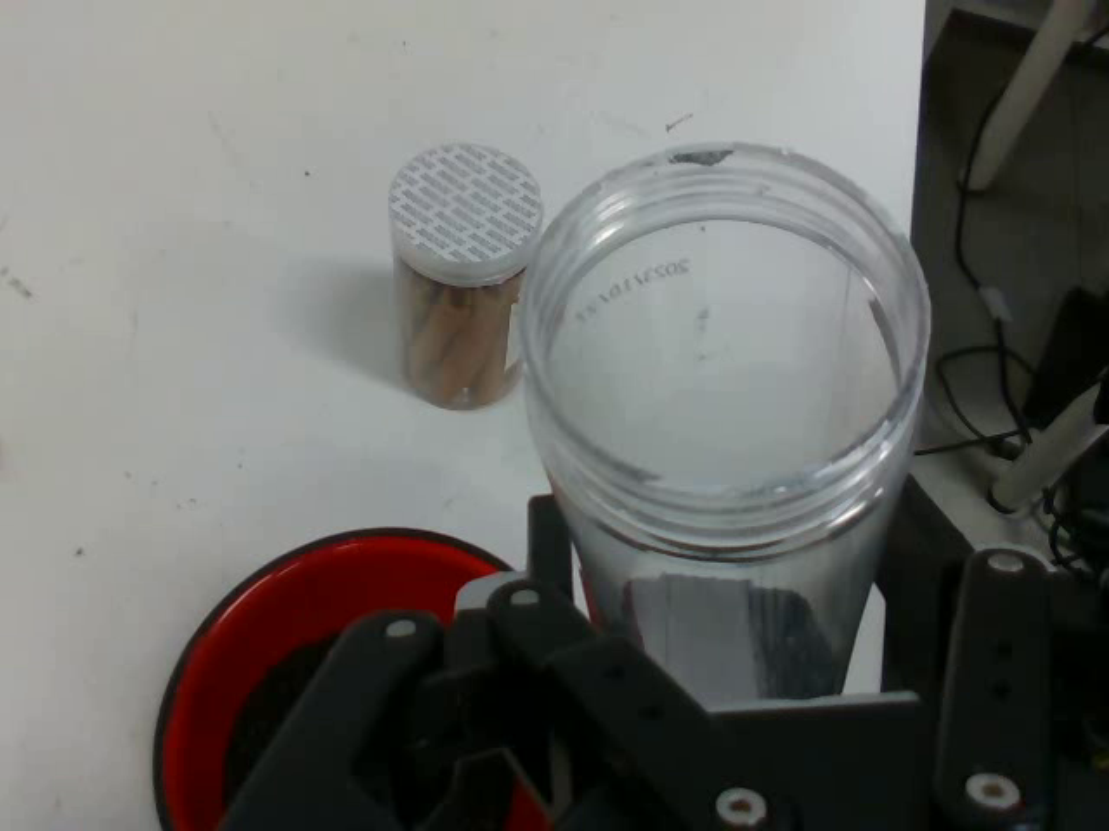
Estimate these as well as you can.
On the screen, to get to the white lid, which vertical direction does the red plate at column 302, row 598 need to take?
up
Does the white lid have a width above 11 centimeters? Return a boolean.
false
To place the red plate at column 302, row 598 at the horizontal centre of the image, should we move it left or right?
right
